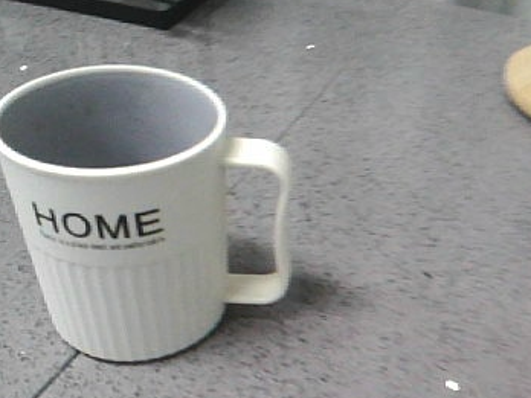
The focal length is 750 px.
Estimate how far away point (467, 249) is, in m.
0.395
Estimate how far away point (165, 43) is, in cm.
55.1
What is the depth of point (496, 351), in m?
0.339
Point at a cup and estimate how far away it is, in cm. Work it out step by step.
Position in the image: (116, 151)
Endpoints: (111, 66), (203, 336)
Apparent size = sqrt((203 - 111)**2 + (336 - 66)**2) = 285 px
True size ~ 11.4 cm
Depth = focal length * true size / apparent size = 750 * 11.4 / 285 = 30.0 cm
